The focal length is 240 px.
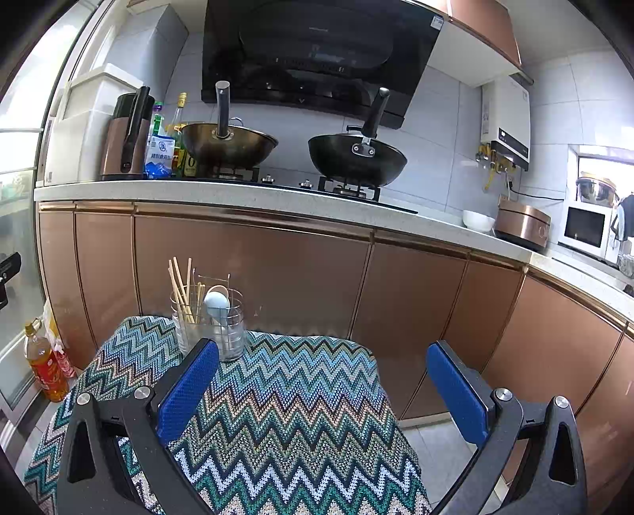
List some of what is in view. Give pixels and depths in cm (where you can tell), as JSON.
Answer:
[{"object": "zigzag cloth", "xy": [277, 404], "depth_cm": 37.8}, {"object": "oil bottle", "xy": [45, 360]}, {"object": "pale blue spoon", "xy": [217, 303], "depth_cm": 40.5}, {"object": "kettle", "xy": [125, 134]}, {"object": "clear utensil holder", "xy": [210, 329]}]

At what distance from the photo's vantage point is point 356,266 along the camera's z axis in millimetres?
554

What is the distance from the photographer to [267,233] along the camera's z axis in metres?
0.504

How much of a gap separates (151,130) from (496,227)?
5.252 feet

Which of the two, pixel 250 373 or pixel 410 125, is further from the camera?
pixel 410 125

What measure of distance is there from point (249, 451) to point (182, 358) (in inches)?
9.86

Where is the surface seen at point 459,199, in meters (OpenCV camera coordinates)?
(0.733, -0.375, 1.121)

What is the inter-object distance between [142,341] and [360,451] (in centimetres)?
49.5

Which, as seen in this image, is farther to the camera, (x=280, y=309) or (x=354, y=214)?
(x=280, y=309)

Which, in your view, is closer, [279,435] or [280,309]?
[279,435]

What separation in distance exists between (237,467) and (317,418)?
165 millimetres

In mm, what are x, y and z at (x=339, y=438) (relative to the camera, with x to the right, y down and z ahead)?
(27, 270, 326)

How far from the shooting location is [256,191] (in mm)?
466

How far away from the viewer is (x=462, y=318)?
0.656 metres

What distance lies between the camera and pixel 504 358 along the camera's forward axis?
67.2 centimetres

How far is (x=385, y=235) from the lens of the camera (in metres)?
0.539

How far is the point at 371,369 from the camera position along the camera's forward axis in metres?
0.496

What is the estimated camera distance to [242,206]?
473 millimetres
